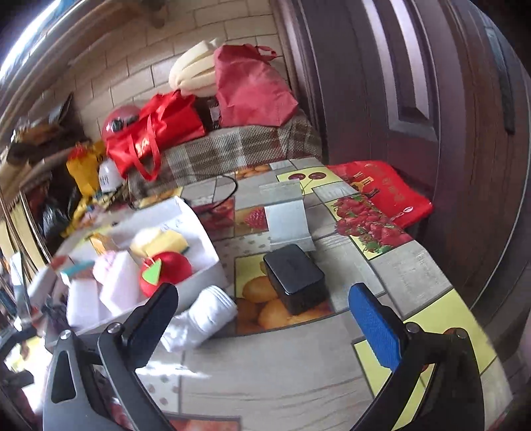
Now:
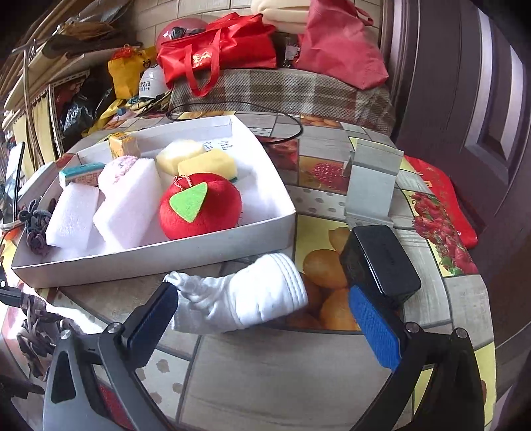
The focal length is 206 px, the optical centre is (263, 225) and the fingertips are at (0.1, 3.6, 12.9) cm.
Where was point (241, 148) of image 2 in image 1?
[188, 223]
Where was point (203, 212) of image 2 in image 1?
[162, 277]
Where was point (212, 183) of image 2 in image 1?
[165, 257]
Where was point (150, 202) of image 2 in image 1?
[134, 280]
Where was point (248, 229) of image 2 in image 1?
[193, 280]
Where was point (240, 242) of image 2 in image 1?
[192, 289]
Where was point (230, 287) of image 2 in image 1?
[190, 314]
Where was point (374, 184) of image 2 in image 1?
[286, 214]
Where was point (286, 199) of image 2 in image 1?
[215, 254]
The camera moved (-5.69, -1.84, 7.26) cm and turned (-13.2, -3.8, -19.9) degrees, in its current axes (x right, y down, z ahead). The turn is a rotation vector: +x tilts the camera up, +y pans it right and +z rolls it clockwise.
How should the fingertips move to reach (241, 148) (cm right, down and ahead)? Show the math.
Same point in image 1: (188, 223)
Lens distortion: too large to triangulate
Depth by eye: about 27.8 cm
Right of the camera: about -3.1 cm
Down from the camera: about -11.0 cm
From the fingertips = (right, down, depth) - fingertips = (-3.1, -11.0, 27.8) - (0.1, 3.6, 12.9) = (-3.2, -14.6, 14.9) cm
Between the fingers? no
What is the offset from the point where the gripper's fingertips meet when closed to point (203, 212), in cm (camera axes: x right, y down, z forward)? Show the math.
Same point in image 1: (162, 277)
Lens distortion: too large to triangulate
Depth by eye: about 13.7 cm
Right of the camera = (x - centre x) * depth / focal length = (203 - 263) * 13.7 / 206 = -4.0 cm
Down from the camera = (y - centre y) * depth / focal length = (212 - 225) * 13.7 / 206 = -0.9 cm
From the fingertips = (right, down, depth) - fingertips = (-4.0, -0.9, 13.7) - (0.1, 3.6, 12.9) = (-4.1, -4.5, 0.8) cm
Between the fingers? no
